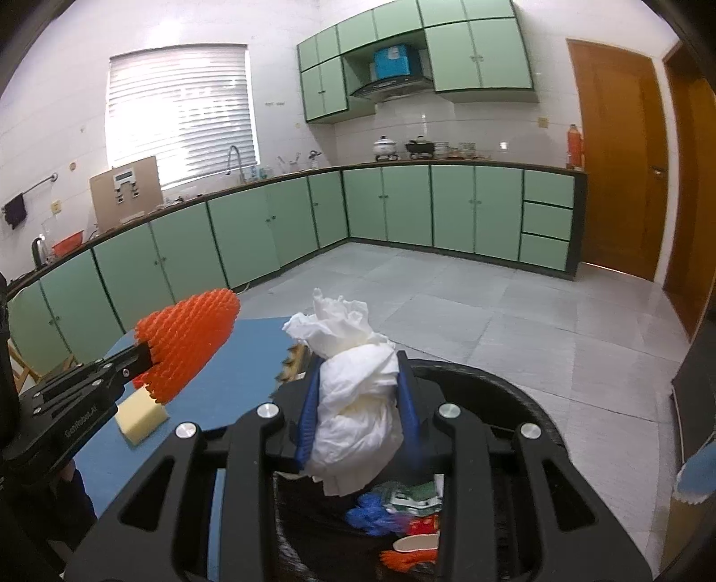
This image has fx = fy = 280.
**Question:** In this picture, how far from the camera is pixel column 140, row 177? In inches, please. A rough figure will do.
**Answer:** 50 in

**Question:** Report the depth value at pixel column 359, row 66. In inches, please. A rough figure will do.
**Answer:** 82 in

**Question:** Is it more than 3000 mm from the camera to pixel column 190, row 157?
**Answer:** no

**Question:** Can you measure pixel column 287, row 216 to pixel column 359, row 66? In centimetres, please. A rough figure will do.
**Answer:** 180 cm

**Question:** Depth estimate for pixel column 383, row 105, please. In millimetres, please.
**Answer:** 2345 mm

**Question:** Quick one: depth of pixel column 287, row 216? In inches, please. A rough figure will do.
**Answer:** 83 in

